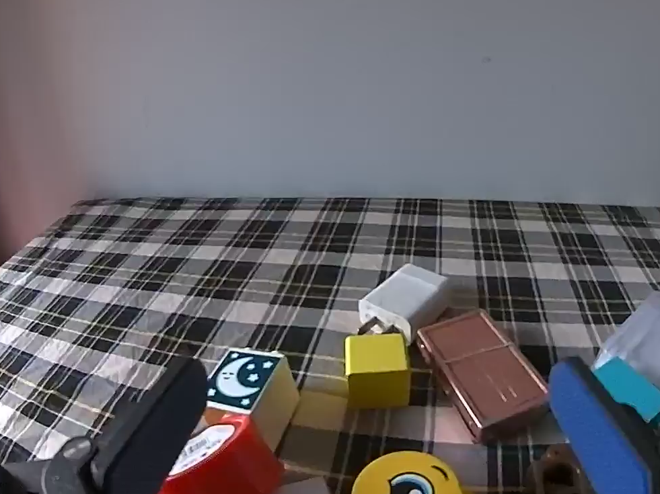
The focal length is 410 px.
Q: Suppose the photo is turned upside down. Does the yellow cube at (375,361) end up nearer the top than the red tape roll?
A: no
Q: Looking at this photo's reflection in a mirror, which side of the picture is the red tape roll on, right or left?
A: right
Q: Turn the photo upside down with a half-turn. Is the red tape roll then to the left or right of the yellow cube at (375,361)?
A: right
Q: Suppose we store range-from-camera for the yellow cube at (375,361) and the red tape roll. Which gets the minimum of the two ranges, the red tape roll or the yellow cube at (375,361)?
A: the red tape roll
